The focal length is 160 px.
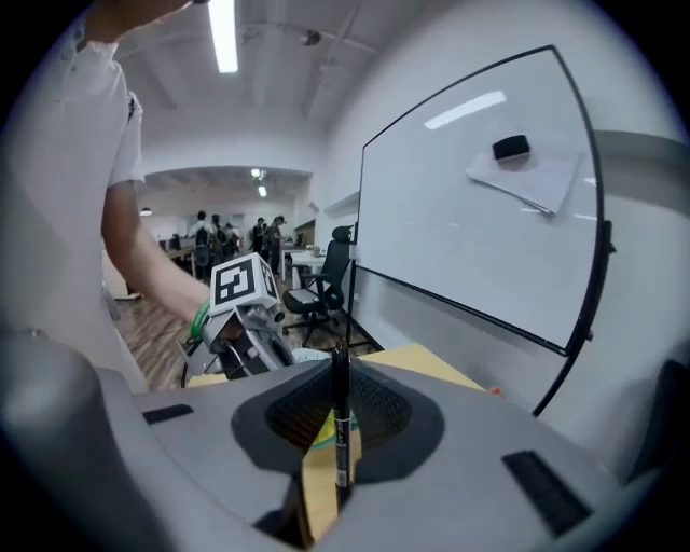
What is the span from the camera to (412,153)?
596mm

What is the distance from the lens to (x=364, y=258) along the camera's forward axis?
105.3 cm

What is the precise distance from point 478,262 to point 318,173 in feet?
8.958

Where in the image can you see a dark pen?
(340, 415)

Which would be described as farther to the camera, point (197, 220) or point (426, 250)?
point (197, 220)

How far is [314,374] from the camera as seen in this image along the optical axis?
0.091 metres

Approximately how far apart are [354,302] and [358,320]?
0.713ft

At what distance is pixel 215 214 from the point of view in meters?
3.241

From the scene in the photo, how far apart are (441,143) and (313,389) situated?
79.1 centimetres

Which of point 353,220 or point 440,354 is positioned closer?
point 440,354

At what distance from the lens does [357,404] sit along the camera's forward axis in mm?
96

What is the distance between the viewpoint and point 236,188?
10.867ft

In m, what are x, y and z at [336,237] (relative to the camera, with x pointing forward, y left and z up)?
(1.656, 0.086, 0.444)

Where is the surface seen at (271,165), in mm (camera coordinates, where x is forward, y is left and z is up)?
(2064, 1134, 1765)

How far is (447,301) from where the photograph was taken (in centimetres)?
52.7

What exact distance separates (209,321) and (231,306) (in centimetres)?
3.2

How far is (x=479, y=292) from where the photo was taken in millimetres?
418

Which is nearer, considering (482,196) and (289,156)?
(482,196)
